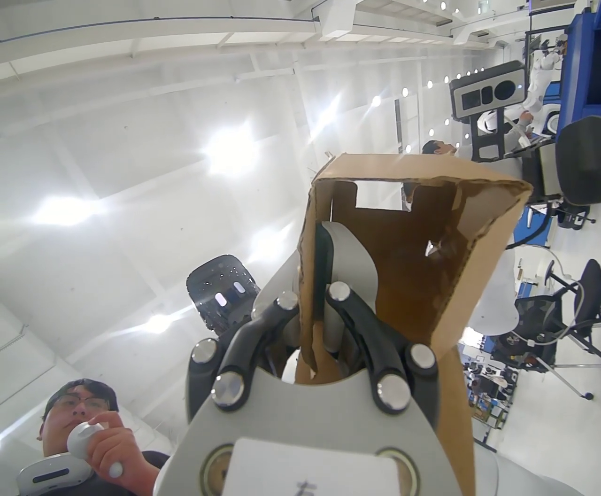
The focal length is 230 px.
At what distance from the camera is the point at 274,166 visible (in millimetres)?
3745

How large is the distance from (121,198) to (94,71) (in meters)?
1.439

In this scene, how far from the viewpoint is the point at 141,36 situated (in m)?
2.115

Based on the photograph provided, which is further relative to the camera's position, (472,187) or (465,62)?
(465,62)

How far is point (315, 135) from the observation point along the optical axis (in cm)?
409.4

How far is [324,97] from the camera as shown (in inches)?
160.10

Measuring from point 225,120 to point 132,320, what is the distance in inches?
123.35

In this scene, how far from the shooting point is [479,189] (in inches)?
4.46

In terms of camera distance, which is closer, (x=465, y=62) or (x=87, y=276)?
(x=87, y=276)

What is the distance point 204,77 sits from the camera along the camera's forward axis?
9.580 ft

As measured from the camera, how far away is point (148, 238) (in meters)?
2.895

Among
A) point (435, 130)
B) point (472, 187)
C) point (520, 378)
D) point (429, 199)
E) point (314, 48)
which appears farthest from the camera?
point (435, 130)

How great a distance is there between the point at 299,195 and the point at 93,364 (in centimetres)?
399.8

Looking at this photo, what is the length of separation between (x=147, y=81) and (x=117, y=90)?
1.194ft

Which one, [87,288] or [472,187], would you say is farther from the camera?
[87,288]

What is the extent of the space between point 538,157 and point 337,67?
16.432 feet

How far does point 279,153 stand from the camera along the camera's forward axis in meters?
3.758

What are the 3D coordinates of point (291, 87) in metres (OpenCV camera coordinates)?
(-0.266, -2.436, 3.678)

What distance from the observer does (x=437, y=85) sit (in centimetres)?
573.8

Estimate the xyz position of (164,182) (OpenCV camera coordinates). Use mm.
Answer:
(-1909, -688, 2898)

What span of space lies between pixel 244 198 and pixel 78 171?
6.764 feet

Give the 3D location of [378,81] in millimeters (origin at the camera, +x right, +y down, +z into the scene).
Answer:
(1510, -3235, 4724)

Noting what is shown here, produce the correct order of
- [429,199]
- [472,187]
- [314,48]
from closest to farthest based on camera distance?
1. [472,187]
2. [429,199]
3. [314,48]
